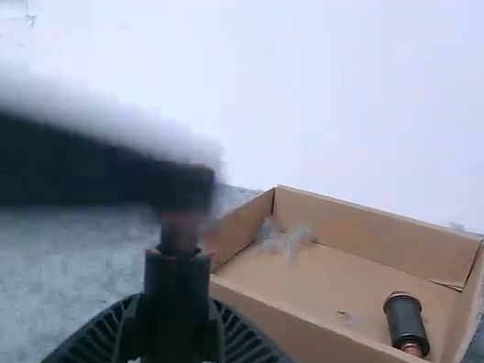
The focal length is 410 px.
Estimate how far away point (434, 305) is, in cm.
27.3
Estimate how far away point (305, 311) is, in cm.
26.8
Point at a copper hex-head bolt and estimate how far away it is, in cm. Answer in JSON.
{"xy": [403, 309], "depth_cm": 23.5}
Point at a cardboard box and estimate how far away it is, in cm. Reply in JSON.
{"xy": [317, 304], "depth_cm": 27.4}
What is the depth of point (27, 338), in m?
0.246
